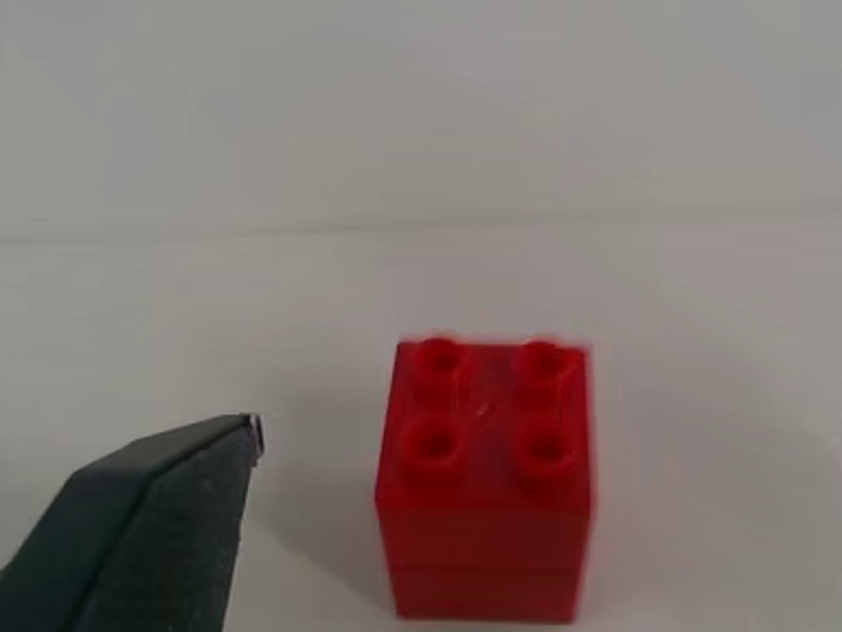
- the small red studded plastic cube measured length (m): 0.048
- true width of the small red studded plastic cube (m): 0.032
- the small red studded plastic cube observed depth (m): 0.128
